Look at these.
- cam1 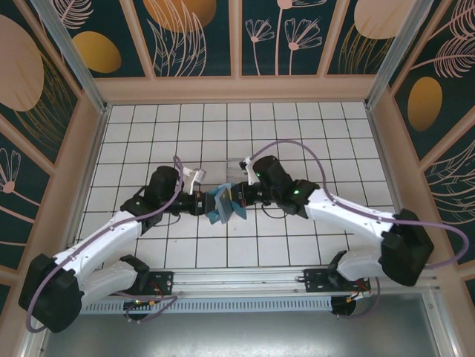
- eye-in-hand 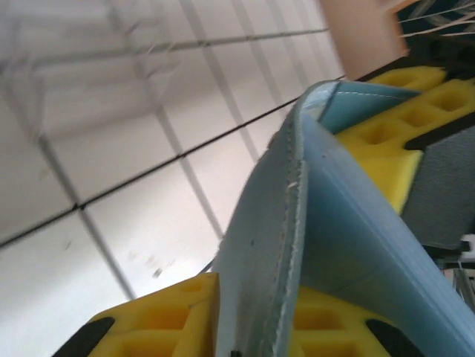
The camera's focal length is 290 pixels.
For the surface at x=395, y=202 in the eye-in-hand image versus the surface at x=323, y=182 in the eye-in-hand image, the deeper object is the surface at x=395, y=202 in the eye-in-hand image.
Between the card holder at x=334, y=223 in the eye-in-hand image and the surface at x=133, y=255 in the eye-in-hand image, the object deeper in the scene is the surface at x=133, y=255 in the eye-in-hand image.
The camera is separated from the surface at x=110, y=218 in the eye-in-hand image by 21 centimetres.
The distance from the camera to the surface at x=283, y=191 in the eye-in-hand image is 7 centimetres.
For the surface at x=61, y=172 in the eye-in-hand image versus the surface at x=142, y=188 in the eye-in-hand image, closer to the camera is the surface at x=61, y=172 in the eye-in-hand image.
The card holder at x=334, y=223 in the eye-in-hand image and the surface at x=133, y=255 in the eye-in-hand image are 18 centimetres apart.
